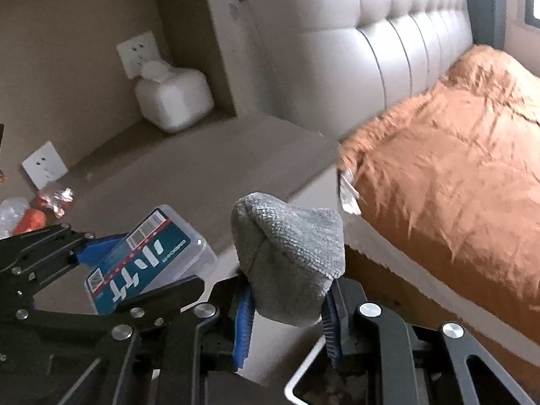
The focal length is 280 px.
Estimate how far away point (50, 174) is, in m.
0.420
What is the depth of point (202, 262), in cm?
14.3
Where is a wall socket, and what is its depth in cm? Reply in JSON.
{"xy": [140, 49], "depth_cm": 45.9}
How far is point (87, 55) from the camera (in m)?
0.387
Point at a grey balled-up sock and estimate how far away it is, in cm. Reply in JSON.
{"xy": [289, 249], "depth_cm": 9.4}
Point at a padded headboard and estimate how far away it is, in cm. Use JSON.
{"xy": [359, 30], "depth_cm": 64.1}
